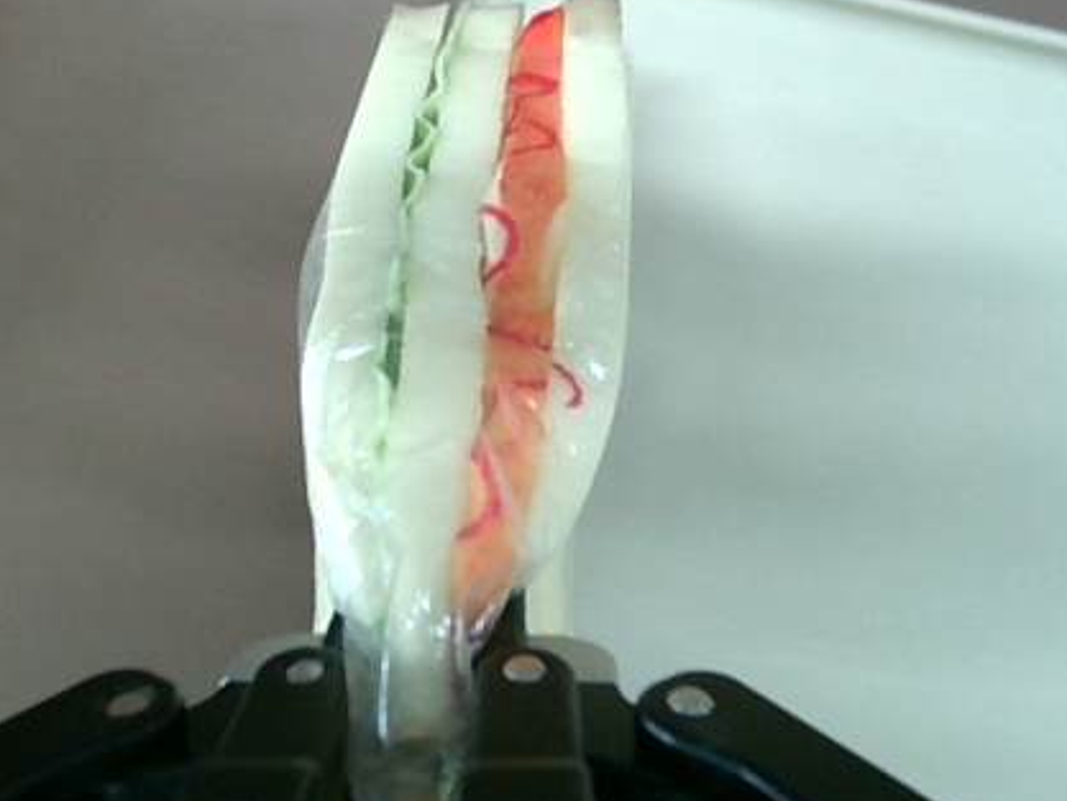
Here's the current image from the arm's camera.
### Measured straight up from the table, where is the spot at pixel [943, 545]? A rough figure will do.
0 cm.

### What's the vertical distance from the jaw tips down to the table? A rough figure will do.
13 cm.

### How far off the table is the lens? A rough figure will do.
27 cm.

